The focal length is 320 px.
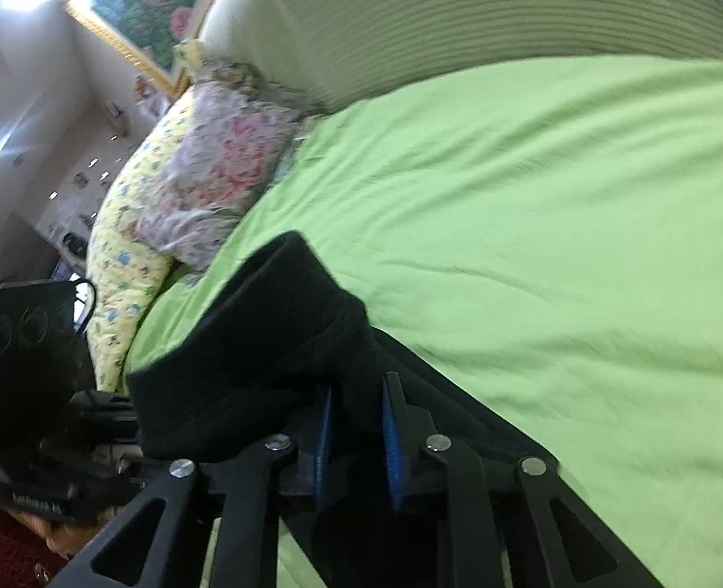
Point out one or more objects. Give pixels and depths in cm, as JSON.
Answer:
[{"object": "pants", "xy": [253, 351], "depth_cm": 11.0}]

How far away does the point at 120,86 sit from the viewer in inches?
46.47

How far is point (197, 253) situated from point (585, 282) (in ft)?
1.875

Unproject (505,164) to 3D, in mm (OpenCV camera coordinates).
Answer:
(115, -103, 219)

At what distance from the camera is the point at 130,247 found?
538 mm

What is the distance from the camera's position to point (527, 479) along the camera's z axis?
0.198 feet

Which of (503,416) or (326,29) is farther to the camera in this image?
(326,29)

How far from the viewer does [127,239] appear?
1.758ft

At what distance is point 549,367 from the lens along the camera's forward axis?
0.143 m

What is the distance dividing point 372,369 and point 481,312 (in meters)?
0.099

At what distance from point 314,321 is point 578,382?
131mm

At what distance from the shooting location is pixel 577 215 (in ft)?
0.546

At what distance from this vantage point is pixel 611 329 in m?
0.126

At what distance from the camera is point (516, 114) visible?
0.723ft

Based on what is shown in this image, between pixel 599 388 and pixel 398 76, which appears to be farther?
pixel 398 76

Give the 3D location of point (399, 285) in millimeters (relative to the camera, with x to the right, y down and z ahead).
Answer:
(30, -6, 246)

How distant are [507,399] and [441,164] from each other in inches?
8.28

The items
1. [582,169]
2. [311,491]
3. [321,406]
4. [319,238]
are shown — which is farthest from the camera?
[319,238]
